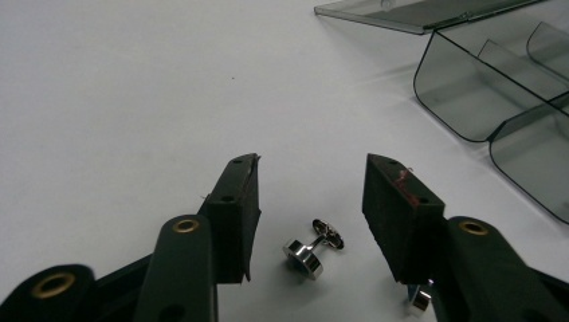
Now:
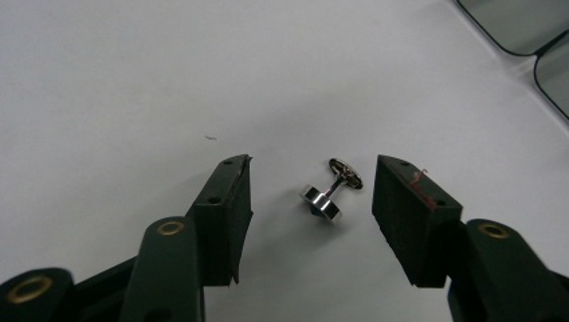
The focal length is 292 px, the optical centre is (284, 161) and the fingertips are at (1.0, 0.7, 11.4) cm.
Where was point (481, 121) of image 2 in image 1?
[451, 194]
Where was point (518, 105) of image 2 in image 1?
[482, 181]
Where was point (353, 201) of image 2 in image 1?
[335, 262]
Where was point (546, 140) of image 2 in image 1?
[514, 212]
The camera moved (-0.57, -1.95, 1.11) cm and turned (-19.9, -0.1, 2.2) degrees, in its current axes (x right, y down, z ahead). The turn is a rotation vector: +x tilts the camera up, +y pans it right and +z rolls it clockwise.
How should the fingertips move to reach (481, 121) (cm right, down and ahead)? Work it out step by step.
Match in image 1: (451, 194)
Lens distortion: small
With the camera's turn undone = (451, 194) rotated by (19.9, 0.1, -2.2) degrees = (455, 84)
Parallax in y = 84 - 121 = -37 px
Pixels from centre = 84 - 161 = -77 px
Depth = (focal length * move down - pixels from centre * move ahead) / parallax = (292 * (-1.95) - (-77) * 1.11) / (-37) = (-569.4 - (-85.47)) / (-37) = -483.93 / (-37) = 13.1 cm
Right of the camera = (x - centre x) * depth / focal length = (481 - 284) * 13.1 / 292 = 8.8 cm
Down from the camera = (y - centre y) * depth / focal length = (121 - 161) * 13.1 / 292 = -1.8 cm
Offset = (right, down, depth) - fingertips = (8.8, -1.8, 13.1) - (1.0, 0.7, 11.4) = (7.8, -2.5, 1.7) cm
Is that point where the fingertips would close? no
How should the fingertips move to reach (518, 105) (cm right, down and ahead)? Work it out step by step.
Match in image 1: (482, 181)
Lens distortion: small
With the camera's turn undone = (482, 181) rotated by (19.9, 0.1, -2.2) degrees = (490, 69)
Parallax in y = 69 - 105 = -36 px
Pixels from centre = 69 - 161 = -92 px
Depth = (focal length * move down - pixels from centre * move ahead) / parallax = (292 * (-1.95) - (-92) * 1.11) / (-36) = (-569.4 - (-102.12)) / (-36) = -467.28 / (-36) = 13.0 cm
Right of the camera = (x - centre x) * depth / focal length = (518 - 284) * 13.0 / 292 = 10.4 cm
Down from the camera = (y - centre y) * depth / focal length = (105 - 161) * 13.0 / 292 = -2.5 cm
Offset = (right, down, depth) - fingertips = (10.4, -2.5, 13.0) - (1.0, 0.7, 11.4) = (9.4, -3.2, 1.6) cm
Is that point where the fingertips would close? no
